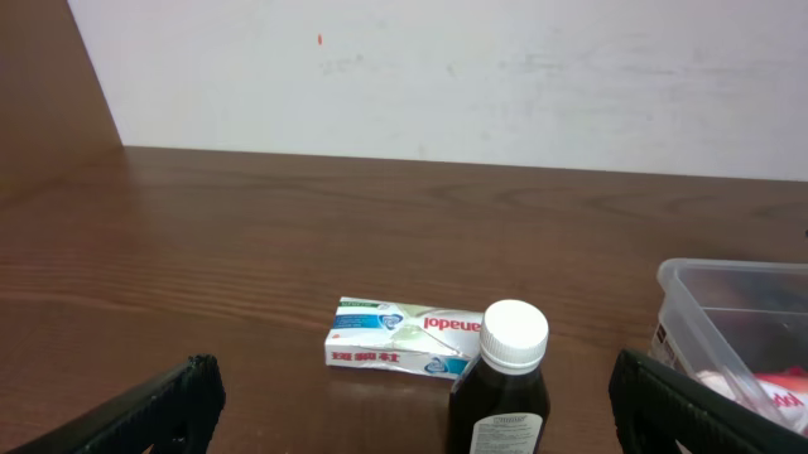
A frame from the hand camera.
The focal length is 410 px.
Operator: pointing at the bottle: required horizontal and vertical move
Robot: right by 0.043 metres; down by 0.084 metres
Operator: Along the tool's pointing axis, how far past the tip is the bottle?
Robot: 0.066 metres
